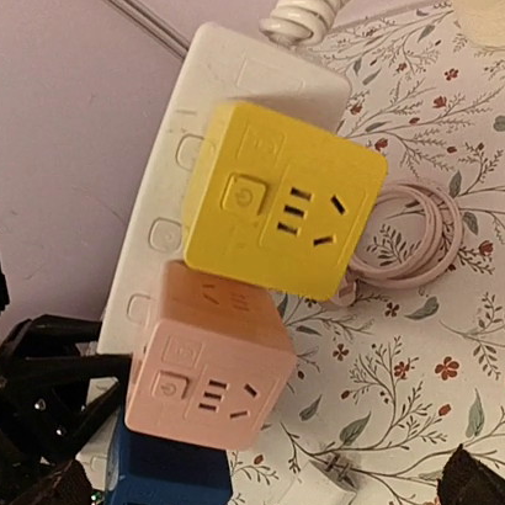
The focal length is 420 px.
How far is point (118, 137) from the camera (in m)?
0.72
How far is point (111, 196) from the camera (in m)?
0.73
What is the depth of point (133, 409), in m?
0.16
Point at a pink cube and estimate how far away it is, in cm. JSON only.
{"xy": [211, 373], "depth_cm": 16.1}
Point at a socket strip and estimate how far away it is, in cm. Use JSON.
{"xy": [229, 65], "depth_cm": 16.9}
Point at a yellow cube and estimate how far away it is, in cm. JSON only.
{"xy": [281, 197], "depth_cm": 13.8}
